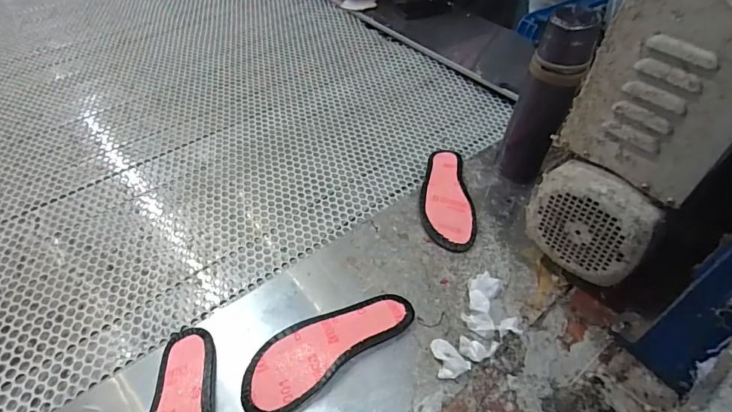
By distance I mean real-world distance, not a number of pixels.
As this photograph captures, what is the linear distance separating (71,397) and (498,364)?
0.488 metres

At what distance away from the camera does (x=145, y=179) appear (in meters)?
0.727

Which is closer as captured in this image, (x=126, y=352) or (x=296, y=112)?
(x=126, y=352)

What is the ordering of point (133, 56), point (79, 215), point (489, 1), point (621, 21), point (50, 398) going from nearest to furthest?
point (621, 21), point (50, 398), point (79, 215), point (133, 56), point (489, 1)

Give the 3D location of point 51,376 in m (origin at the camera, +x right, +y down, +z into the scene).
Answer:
(-0.376, 0.204, 0.503)

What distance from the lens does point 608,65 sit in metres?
0.446

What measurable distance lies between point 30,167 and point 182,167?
0.874ft

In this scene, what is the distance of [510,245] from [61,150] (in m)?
0.790

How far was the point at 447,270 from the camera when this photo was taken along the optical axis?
1.965ft

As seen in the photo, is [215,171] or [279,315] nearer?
[279,315]

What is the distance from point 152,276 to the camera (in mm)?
605

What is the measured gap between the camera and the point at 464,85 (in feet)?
3.154

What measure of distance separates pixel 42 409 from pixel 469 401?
18.73 inches

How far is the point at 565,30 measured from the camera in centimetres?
55.5

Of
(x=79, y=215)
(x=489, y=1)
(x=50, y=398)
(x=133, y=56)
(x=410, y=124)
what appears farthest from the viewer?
(x=489, y=1)

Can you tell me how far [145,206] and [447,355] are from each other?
51.7cm

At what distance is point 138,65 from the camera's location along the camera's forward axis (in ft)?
3.152

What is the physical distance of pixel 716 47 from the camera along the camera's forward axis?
0.373 meters

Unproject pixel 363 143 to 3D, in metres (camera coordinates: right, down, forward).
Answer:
(-0.006, -0.119, 0.820)

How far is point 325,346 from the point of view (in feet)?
1.628

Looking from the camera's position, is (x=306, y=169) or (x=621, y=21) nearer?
(x=621, y=21)

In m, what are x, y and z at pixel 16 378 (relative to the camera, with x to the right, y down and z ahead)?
(-0.415, 0.205, 0.498)

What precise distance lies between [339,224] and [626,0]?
456 millimetres
